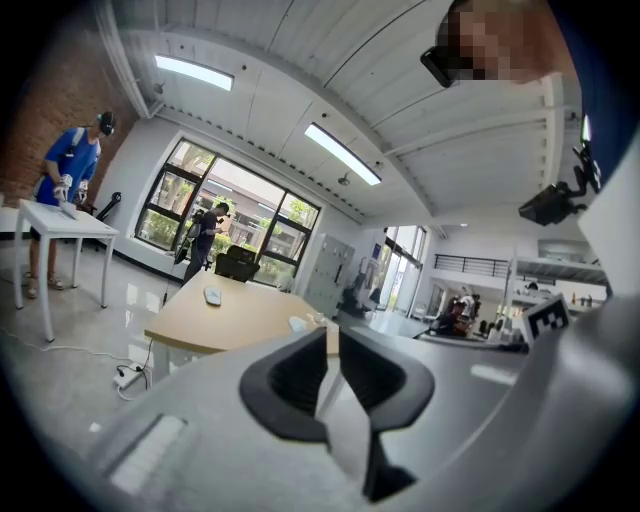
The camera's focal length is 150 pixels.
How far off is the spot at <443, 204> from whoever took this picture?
207.5 centimeters
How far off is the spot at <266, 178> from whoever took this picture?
278.1 centimeters
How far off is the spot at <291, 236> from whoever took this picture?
325.5 centimeters
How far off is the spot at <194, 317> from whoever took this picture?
44.2 centimeters
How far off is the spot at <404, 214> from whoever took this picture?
279.7 centimeters
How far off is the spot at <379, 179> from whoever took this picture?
175.6 centimeters
